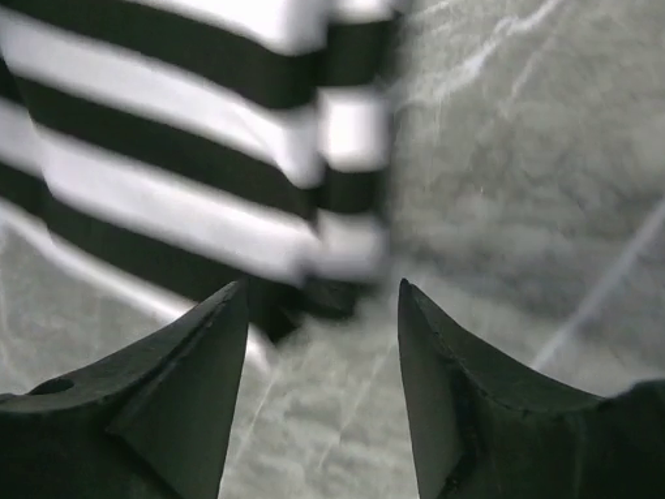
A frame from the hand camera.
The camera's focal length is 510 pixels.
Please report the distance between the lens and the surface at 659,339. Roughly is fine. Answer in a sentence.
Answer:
From where the picture was taken, the surface at 659,339 is about 14 cm away.
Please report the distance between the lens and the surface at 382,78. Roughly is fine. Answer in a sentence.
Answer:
From where the picture was taken, the surface at 382,78 is about 14 cm away.
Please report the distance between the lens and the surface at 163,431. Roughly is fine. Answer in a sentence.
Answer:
From where the picture was taken, the surface at 163,431 is about 8 cm away.
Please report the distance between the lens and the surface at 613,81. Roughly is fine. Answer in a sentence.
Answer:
From where the picture was taken, the surface at 613,81 is about 12 cm away.
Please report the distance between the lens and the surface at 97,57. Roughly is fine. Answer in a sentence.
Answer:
From where the picture was taken, the surface at 97,57 is about 17 cm away.
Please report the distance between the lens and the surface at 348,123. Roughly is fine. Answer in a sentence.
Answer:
From where the picture was taken, the surface at 348,123 is about 15 cm away.
